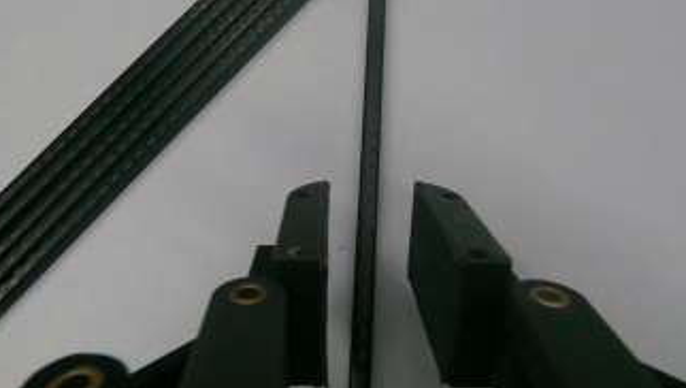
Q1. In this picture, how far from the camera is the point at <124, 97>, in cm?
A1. About 14.7 cm

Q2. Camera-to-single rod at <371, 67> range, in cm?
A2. About 15.0 cm

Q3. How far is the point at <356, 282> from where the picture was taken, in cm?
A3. About 12.1 cm

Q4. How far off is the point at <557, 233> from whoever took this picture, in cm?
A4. About 12.6 cm

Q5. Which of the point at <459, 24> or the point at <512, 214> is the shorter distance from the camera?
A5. The point at <512, 214>

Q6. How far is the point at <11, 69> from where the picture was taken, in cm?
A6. About 16.0 cm

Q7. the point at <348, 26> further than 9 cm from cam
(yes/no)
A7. Yes

